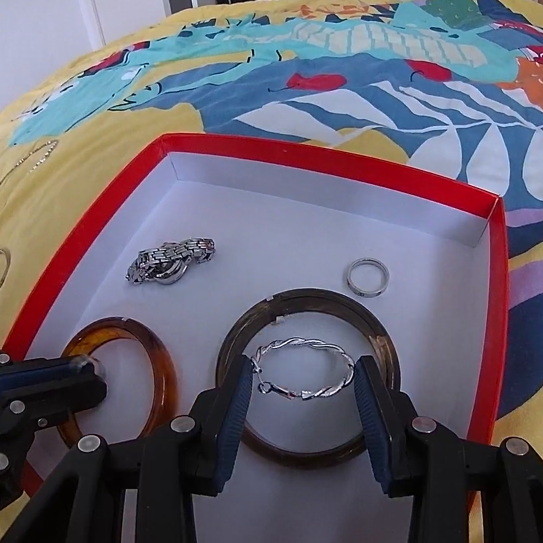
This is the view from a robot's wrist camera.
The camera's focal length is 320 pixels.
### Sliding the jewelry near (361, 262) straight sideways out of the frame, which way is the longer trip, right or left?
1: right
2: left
2

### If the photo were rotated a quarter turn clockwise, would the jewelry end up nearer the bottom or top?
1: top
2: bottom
2

